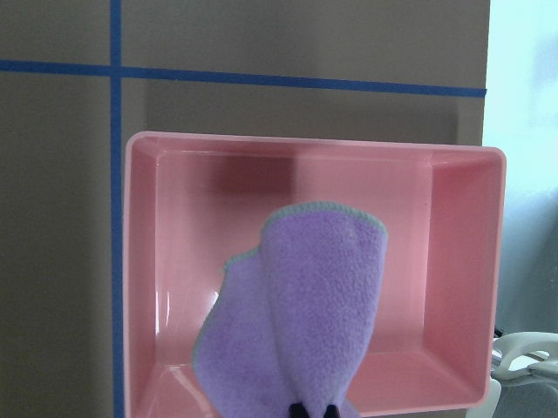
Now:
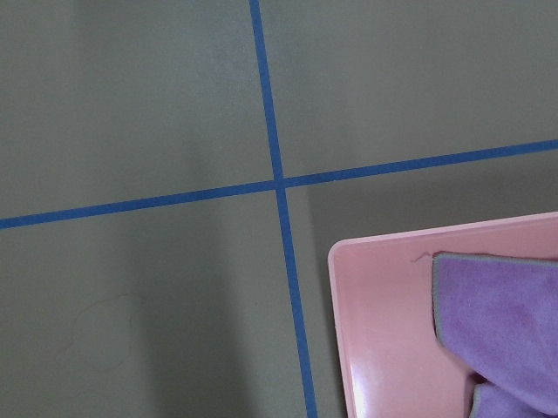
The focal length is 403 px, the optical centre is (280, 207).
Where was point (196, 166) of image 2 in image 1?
[20, 32]
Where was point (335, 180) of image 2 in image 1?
[176, 80]
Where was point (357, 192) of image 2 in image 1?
[197, 97]
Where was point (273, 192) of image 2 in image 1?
[107, 78]
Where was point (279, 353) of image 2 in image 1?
[91, 245]
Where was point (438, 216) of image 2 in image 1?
[273, 136]
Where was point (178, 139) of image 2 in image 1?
out of view
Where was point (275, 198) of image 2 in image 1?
[109, 86]
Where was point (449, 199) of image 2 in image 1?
[287, 122]
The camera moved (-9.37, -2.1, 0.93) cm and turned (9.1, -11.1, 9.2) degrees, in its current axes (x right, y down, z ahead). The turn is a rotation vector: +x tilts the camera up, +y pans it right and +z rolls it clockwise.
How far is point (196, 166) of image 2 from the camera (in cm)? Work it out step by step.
Same point in image 1: (20, 32)
Lens distortion: small
Without the rotation = (20, 32) rotated by (-9.1, 11.1, -9.2) degrees = (112, 148)
Disparity in x = 112 − 196 = -84 px
Pixels from centre = 112 − 280 = -168 px
Depth = (focal length × move right − pixels from centre × move ahead) / disparity = (403 × (-9.37) − (-168) × 0.93) / (-84) = (-3776.11 − (-156.24)) / (-84) = -3619.87 / (-84) = 43.1 cm
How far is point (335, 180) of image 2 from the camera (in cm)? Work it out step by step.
Same point in image 1: (176, 80)
Lens distortion: small
Without the rotation = (176, 80) rotated by (-9.1, 11.1, -9.2) degrees = (246, 161)
Disparity in x = 246 − 335 = -89 px
Pixels from centre = 246 − 280 = -34 px
Depth = (focal length × move right − pixels from centre × move ahead) / disparity = (403 × (-9.37) − (-34) × 0.93) / (-89) = (-3776.11 − (-31.62)) / (-89) = -3744.49 / (-89) = 42.1 cm
